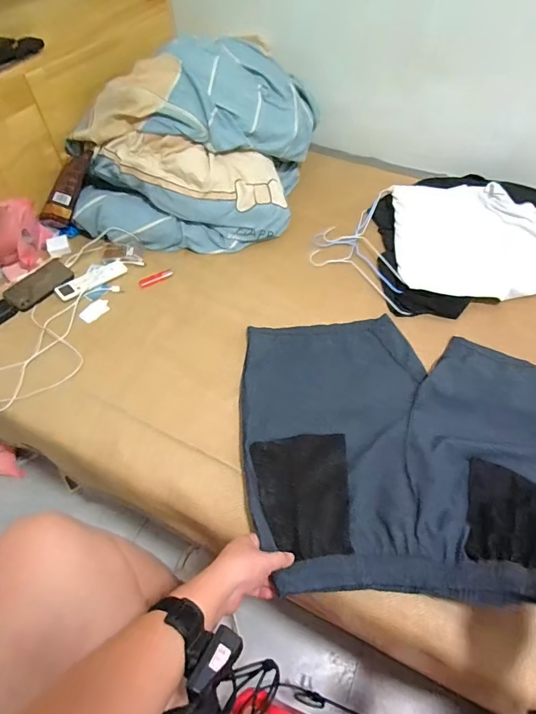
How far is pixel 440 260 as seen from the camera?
950mm

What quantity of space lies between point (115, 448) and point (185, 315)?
0.315 meters

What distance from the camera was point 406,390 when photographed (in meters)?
0.764

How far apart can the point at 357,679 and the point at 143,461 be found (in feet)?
2.142

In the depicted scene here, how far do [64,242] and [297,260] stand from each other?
0.578 meters

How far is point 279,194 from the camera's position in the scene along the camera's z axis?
102.5 cm

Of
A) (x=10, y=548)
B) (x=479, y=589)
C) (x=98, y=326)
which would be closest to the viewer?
(x=10, y=548)

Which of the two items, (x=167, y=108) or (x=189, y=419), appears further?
(x=167, y=108)

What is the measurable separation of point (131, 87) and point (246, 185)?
33.2cm

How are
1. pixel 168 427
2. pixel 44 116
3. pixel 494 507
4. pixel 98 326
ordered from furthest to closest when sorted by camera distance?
1. pixel 44 116
2. pixel 98 326
3. pixel 168 427
4. pixel 494 507

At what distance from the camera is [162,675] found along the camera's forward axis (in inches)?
15.92

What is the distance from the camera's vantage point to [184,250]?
1016 mm

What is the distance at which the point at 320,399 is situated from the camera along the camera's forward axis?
2.566 feet

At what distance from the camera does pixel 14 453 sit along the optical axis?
1091mm

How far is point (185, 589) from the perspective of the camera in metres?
0.476

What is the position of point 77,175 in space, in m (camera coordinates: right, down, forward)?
(-0.466, -0.443, 0.997)

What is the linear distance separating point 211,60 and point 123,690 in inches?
44.58

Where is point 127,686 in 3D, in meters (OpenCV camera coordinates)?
(-0.127, 0.300, 0.371)

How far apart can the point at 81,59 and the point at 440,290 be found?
1.061 meters

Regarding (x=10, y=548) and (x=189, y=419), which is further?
(x=189, y=419)

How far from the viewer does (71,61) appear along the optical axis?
1016 millimetres

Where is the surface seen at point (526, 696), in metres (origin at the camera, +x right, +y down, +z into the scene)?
(0.329, 0.431, 0.518)

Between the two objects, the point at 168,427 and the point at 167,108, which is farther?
the point at 167,108
